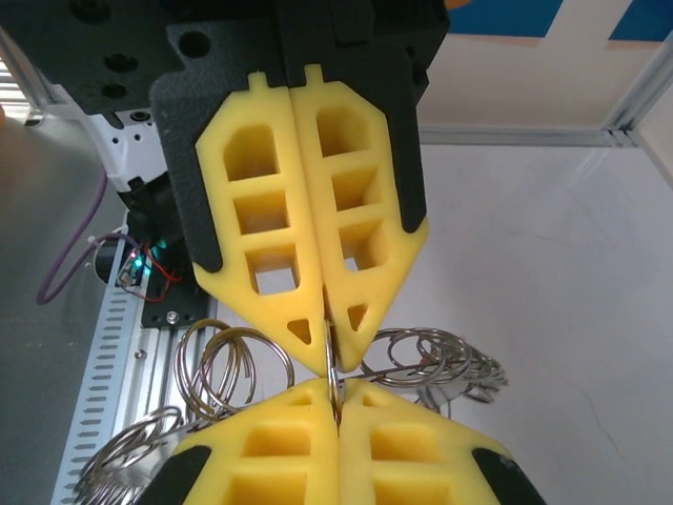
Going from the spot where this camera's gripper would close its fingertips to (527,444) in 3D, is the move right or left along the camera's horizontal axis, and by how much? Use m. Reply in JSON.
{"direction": "right", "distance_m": 0.197}

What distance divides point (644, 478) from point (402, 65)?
51.6cm

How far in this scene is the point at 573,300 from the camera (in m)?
0.525

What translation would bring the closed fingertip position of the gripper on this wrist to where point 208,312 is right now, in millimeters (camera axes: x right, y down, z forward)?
(-144, 35, 376)

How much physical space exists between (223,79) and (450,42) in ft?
2.181

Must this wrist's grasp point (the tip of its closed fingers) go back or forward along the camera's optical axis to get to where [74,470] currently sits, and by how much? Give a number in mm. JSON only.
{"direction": "forward", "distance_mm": 281}

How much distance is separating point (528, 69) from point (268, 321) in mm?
770

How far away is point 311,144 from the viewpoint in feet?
0.272

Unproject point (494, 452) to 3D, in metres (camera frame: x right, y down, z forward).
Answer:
(0.025, 0.031, 0.063)

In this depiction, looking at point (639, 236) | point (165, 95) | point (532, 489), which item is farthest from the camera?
point (639, 236)

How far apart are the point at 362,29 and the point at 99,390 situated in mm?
452

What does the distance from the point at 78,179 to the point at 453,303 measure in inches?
20.77

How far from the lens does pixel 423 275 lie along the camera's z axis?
1.732 ft

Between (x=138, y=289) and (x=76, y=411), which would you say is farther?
(x=138, y=289)

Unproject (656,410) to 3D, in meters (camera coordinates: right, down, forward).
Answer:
(0.356, 0.175, 0.453)

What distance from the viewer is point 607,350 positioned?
0.488 metres

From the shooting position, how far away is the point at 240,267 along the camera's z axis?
82mm

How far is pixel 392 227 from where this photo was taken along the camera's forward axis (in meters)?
0.089

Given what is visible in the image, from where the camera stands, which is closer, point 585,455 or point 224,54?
point 224,54

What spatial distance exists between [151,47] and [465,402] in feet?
1.460

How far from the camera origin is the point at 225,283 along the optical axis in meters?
0.082

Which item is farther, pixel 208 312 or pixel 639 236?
pixel 639 236

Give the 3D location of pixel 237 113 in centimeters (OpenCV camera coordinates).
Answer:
(-1.9, -2.7, 7.9)

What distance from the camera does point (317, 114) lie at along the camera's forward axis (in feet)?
0.271

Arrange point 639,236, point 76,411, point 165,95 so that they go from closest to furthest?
point 165,95 < point 76,411 < point 639,236

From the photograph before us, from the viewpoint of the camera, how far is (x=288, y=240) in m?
0.083

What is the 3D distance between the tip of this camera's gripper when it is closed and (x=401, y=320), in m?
0.406
